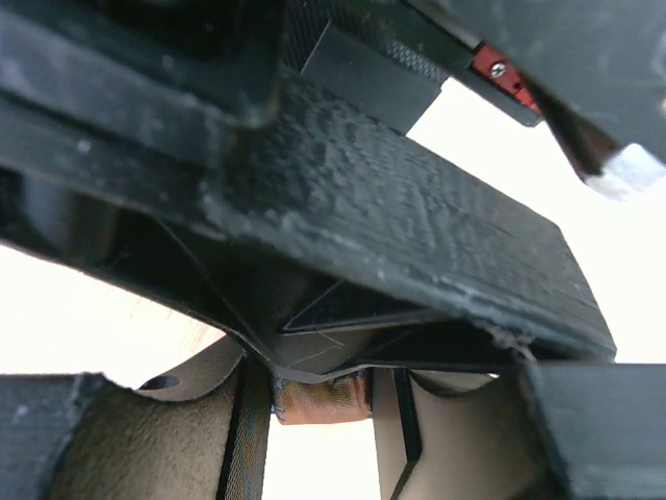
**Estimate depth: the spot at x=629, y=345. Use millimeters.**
approx. 156 millimeters

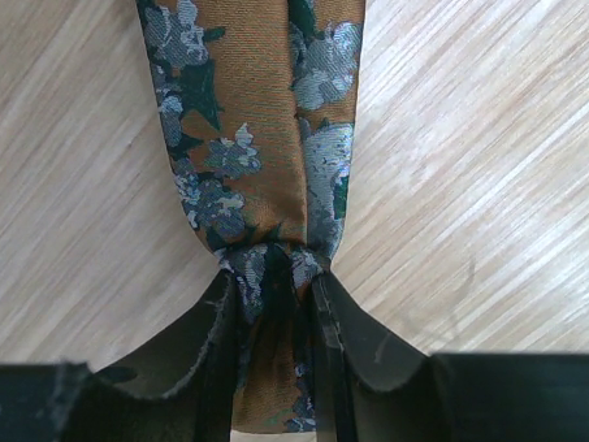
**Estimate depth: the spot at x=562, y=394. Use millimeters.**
approx. 33 millimeters

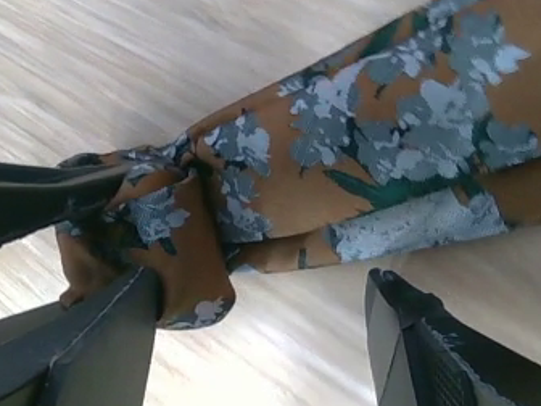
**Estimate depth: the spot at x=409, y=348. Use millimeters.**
approx. 108 millimeters

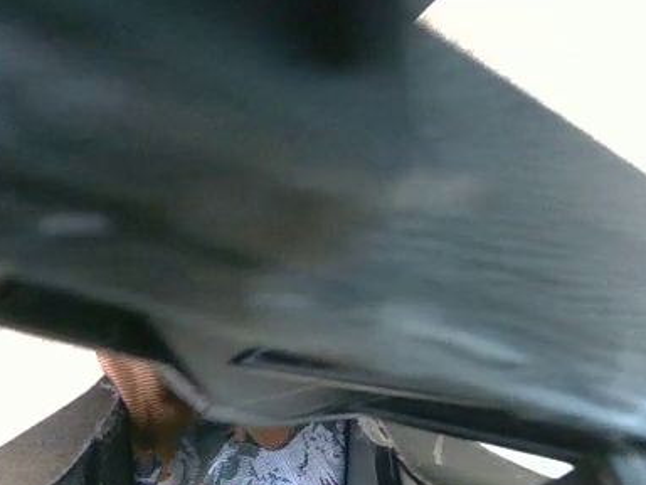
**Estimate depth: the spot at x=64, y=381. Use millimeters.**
approx. 150 millimeters

